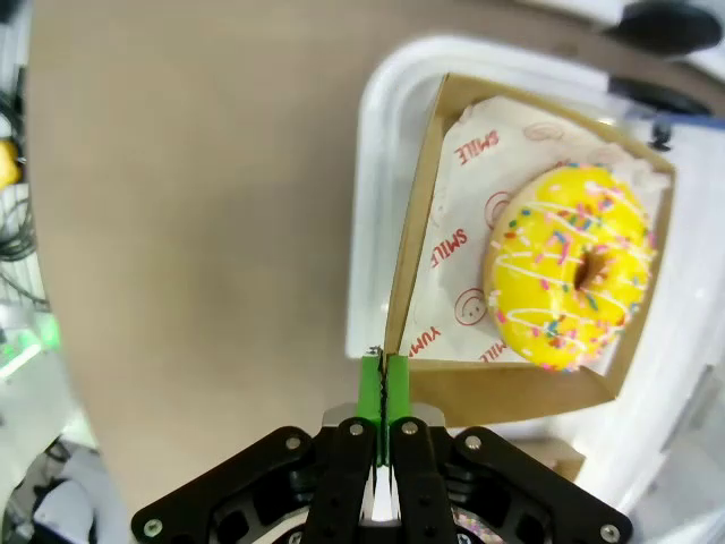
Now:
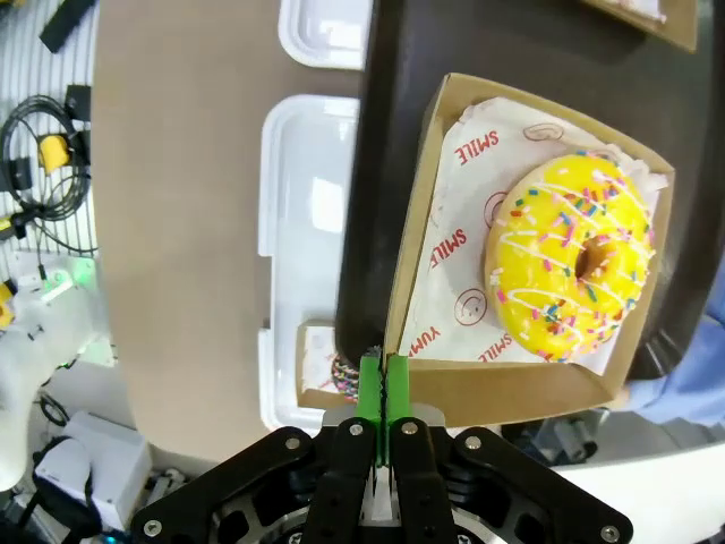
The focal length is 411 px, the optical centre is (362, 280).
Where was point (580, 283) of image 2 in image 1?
moved
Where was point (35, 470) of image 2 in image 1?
[34, 514]
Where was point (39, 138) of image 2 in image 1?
out of view
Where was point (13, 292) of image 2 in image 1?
out of view
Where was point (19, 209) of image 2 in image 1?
out of view
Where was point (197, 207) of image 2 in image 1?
[217, 262]
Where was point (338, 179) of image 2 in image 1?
hidden
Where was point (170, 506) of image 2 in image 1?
on the gripper
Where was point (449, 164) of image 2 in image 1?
moved
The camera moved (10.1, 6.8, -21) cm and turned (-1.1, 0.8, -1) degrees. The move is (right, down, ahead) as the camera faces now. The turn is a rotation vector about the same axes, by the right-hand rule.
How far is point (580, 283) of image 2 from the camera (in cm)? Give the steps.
In image 1: it moved, so can't triangulate
Depth by eye ≈ 15.6 cm
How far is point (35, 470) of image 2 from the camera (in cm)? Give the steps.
In image 1: (34, 514)
Lens distortion: too large to triangulate
Depth by eye ≈ 133.2 cm
